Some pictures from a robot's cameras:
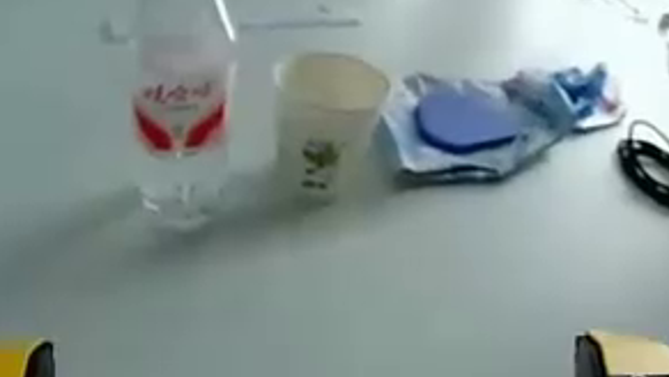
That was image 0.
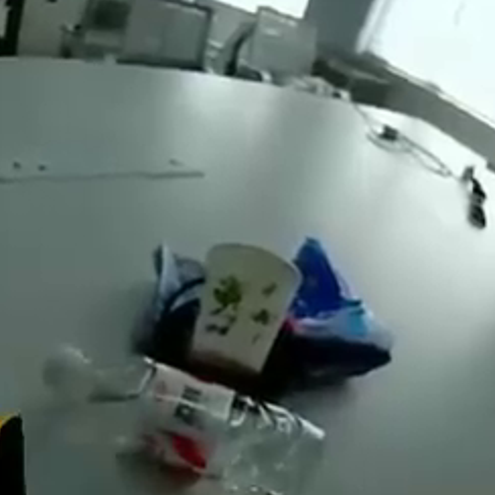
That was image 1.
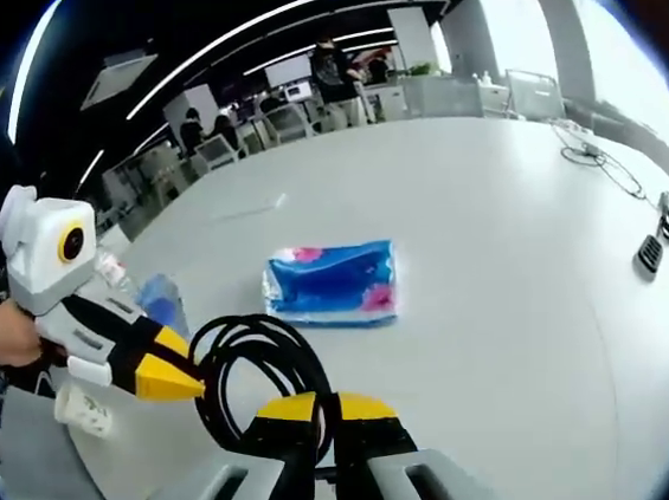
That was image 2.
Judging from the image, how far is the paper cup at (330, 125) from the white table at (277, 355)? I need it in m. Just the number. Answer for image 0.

0.13

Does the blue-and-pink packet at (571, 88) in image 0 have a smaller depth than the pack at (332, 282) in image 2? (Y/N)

N

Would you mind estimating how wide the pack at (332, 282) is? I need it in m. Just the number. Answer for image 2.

0.13

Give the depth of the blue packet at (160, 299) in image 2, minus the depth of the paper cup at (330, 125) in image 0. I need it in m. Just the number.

0.07

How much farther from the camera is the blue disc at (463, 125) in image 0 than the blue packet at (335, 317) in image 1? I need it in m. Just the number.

0.06

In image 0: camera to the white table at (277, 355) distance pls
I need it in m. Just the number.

0.23

